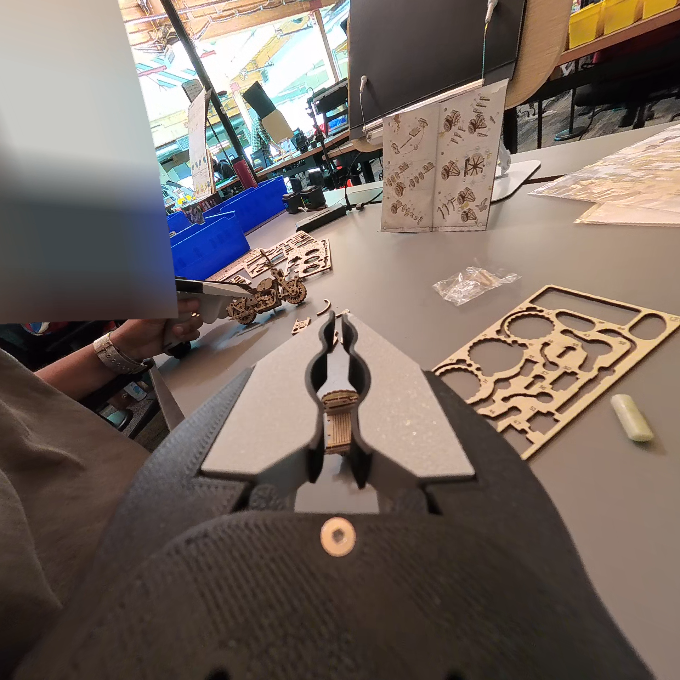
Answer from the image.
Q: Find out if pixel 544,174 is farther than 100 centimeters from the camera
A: Nope
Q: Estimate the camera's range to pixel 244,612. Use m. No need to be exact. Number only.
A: 0.04
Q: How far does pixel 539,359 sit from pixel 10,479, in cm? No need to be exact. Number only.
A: 39
